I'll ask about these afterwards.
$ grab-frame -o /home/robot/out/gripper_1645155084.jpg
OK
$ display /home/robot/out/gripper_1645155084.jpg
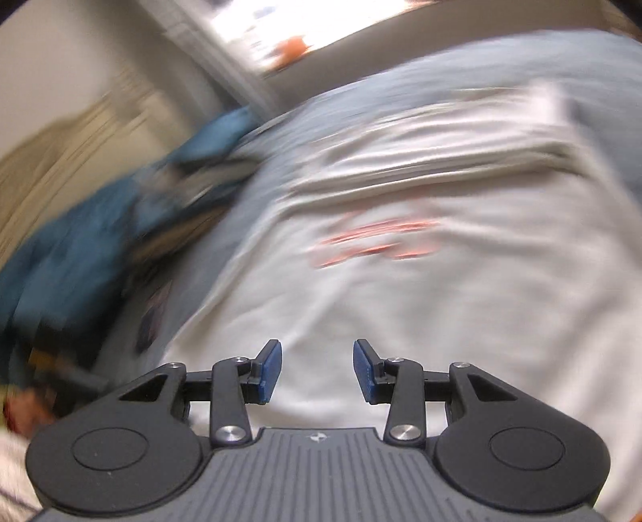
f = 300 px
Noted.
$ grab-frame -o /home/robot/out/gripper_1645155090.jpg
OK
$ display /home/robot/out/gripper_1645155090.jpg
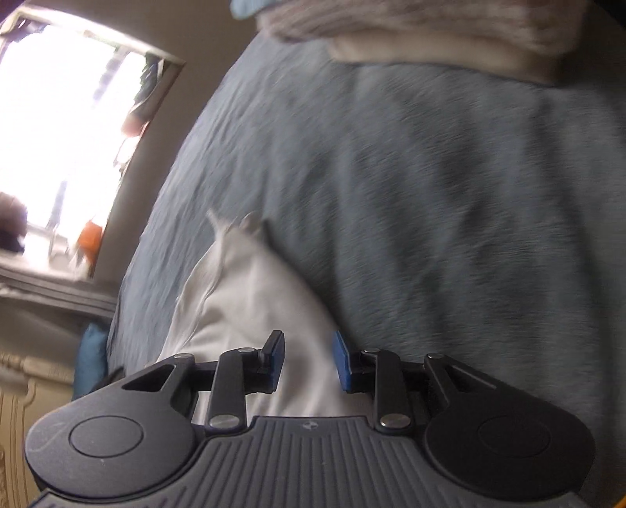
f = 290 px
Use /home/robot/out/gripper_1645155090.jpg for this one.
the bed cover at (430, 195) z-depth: 0.148 m
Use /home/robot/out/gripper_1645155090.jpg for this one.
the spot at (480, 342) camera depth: 0.110 m
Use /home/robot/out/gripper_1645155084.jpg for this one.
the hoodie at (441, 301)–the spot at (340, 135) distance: 0.403 m
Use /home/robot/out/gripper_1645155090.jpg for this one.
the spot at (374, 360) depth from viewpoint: 0.093 m
